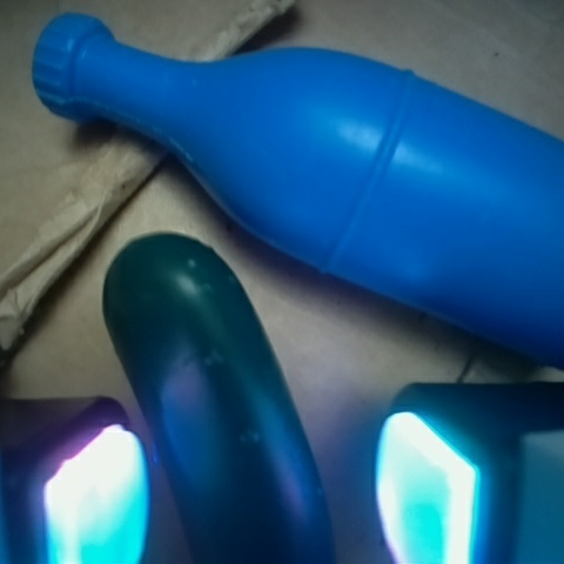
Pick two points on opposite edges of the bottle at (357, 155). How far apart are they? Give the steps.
Real size ≈ 3.1 cm
Opposite edges: (312, 265), (394, 68)
Size in pixels = √((394 - 312)² + (265 - 68)²) = 213 px
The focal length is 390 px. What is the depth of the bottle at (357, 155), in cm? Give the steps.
Depth = focal length · real size / size in pixels = 390 · 3.1 / 213 = 5.7 cm
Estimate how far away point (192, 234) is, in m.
0.077
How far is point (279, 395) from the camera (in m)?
0.057
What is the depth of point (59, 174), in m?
0.076
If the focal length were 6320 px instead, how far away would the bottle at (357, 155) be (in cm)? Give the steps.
Depth = focal length · real size / size in pixels = 6320 · 3.1 / 213 = 92.0 cm
